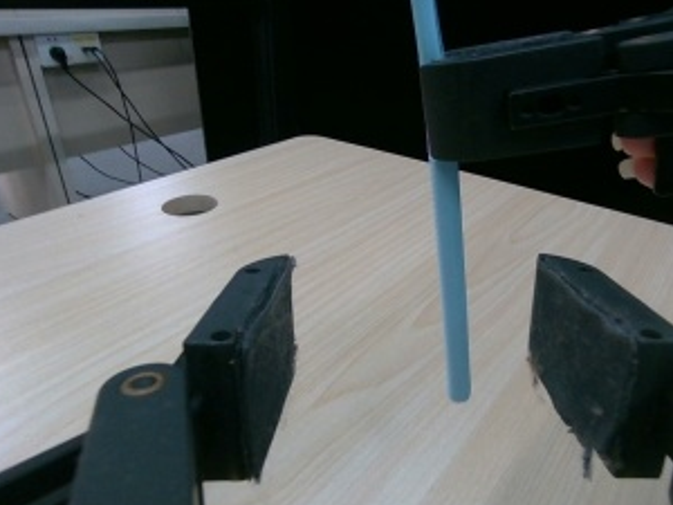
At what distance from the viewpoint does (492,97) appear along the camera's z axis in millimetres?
105

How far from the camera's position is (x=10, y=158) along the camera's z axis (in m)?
1.445

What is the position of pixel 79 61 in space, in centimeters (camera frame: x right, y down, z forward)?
(-73.4, -54.9, 146.3)

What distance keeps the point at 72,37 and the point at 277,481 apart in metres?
1.578

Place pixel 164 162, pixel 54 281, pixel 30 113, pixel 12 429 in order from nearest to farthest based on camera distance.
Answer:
1. pixel 12 429
2. pixel 54 281
3. pixel 30 113
4. pixel 164 162

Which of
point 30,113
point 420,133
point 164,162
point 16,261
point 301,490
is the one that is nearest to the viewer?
point 301,490

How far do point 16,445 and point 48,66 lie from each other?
1482 mm

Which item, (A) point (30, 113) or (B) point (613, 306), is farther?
(A) point (30, 113)

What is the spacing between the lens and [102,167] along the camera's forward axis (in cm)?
194.0

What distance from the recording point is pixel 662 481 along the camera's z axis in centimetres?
20.2

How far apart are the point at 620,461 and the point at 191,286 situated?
30.7cm

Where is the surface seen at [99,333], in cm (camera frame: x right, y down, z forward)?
(-13.9, 4.8, 29.9)

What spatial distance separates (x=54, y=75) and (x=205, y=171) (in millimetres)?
1175

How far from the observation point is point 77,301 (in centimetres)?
32.8

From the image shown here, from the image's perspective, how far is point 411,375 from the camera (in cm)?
26.3

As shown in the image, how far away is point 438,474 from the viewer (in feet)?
0.684

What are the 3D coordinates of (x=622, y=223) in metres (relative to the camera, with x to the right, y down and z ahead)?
(0.265, -0.027, 0.429)

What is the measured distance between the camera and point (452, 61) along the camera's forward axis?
10.4 centimetres

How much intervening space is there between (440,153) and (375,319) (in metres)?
0.206

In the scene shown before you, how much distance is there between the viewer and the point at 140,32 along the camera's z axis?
157.1cm

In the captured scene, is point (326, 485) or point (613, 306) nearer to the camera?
point (613, 306)

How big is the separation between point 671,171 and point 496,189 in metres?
0.377

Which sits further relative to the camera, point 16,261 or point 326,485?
point 16,261
